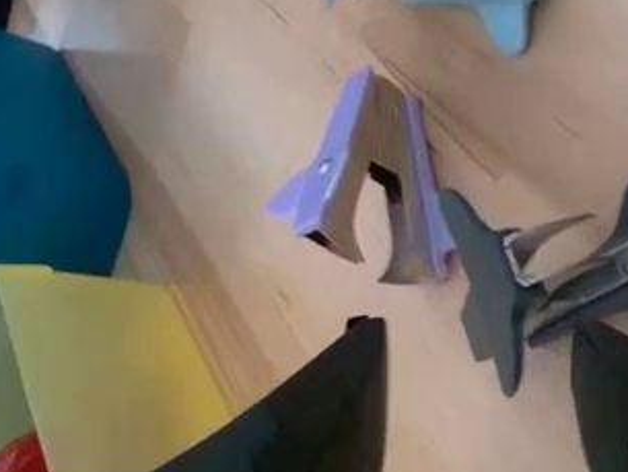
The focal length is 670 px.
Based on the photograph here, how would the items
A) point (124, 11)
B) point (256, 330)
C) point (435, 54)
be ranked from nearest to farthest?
1. point (435, 54)
2. point (256, 330)
3. point (124, 11)

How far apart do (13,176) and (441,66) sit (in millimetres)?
201

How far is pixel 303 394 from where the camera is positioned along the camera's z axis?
0.08 meters

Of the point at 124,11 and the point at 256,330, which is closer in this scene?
the point at 256,330

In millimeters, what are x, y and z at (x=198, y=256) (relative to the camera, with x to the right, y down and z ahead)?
(-46, 8, 284)

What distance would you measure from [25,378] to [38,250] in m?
0.10

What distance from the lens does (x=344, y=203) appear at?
15.5 cm

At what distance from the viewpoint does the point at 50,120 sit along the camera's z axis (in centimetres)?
34.9

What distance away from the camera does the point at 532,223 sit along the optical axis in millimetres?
152

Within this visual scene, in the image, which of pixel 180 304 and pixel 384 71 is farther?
pixel 180 304

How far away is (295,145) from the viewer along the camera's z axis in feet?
0.76

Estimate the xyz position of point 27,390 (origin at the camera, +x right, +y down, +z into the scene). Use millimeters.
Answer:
(-88, 49, 225)

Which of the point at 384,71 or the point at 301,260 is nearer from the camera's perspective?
the point at 384,71

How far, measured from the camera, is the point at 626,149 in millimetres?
133

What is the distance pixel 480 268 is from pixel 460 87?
79 millimetres

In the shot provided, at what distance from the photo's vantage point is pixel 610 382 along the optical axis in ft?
0.26

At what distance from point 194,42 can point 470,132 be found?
0.16 metres

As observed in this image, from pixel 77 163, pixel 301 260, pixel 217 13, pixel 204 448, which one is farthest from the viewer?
pixel 77 163

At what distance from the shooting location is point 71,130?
349 mm

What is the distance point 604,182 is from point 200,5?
0.668 feet

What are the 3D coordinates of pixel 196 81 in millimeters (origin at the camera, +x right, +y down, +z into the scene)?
(-47, -64, 289)

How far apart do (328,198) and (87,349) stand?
0.456 ft

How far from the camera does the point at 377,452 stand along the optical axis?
9.2 centimetres
